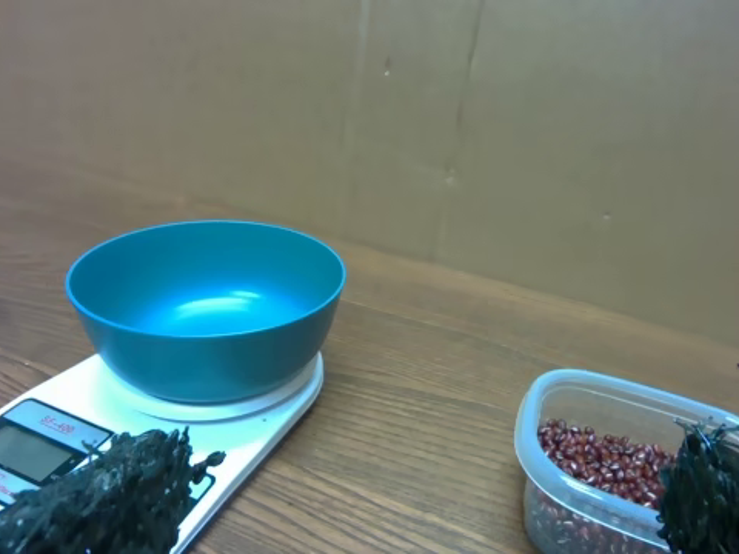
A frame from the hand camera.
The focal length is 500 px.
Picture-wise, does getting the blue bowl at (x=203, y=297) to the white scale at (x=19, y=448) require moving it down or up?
Down

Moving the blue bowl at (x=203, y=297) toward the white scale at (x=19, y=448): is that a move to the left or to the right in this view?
Left

